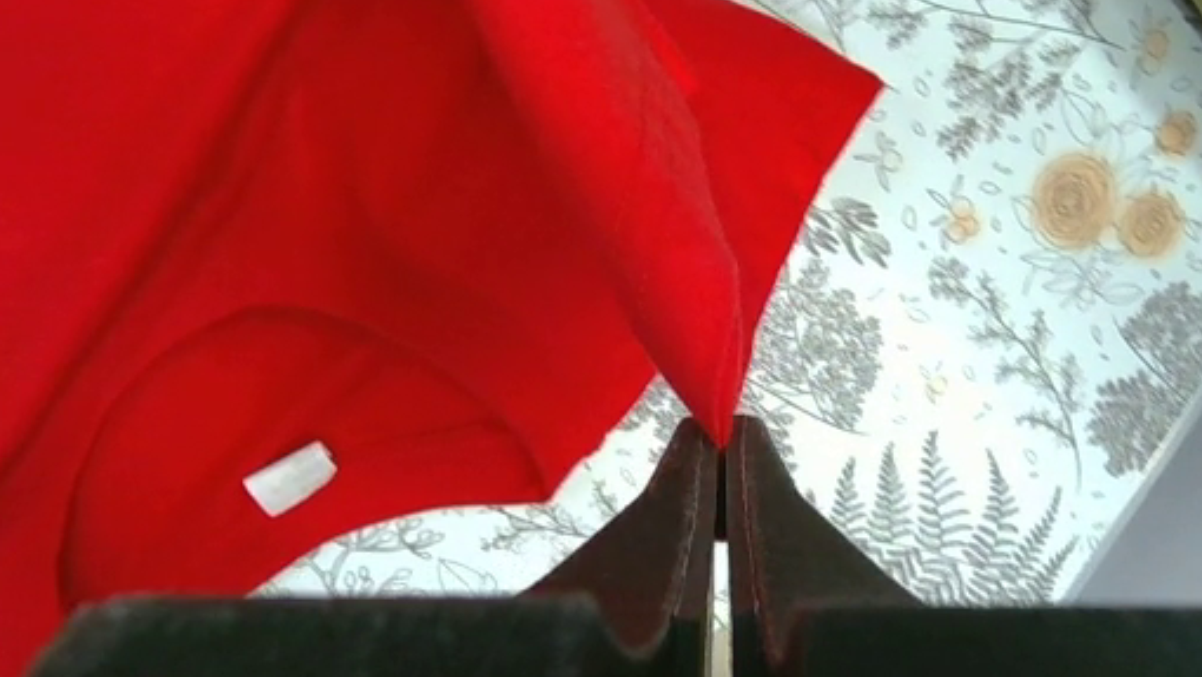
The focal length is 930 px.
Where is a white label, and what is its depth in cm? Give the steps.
Location: (305, 470)
Endpoints: (255, 500), (331, 458)
Size in the image = √((331 - 255)² + (500 - 458)²) = 87 px
Actual size ≈ 2.8 cm
Depth = focal length · actual size / size in the image = 930 · 2.8 / 87 = 29.9 cm
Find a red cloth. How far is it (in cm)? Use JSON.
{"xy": [373, 159], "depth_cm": 29.2}
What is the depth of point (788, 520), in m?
0.10
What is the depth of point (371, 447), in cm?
31.4
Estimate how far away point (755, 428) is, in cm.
13.8
